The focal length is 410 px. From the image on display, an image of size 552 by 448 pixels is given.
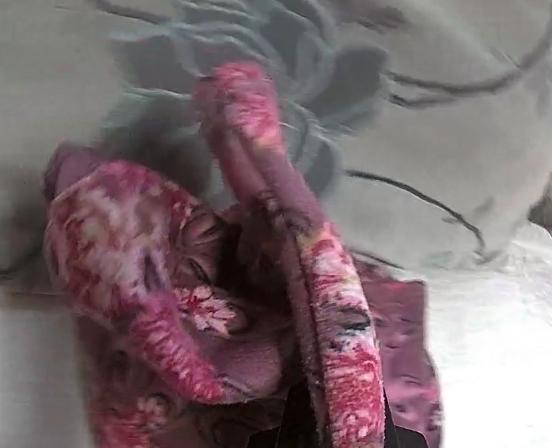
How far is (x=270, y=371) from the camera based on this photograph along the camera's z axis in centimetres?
10.0

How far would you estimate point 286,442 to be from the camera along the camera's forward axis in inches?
3.16

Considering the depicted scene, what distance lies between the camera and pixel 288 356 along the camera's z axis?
0.331 ft

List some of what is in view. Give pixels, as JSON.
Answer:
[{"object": "garment", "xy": [145, 252]}]

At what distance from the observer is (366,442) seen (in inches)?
2.67

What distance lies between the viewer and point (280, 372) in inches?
3.93

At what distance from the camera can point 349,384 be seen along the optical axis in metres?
0.075

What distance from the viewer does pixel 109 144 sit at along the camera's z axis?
200 millimetres
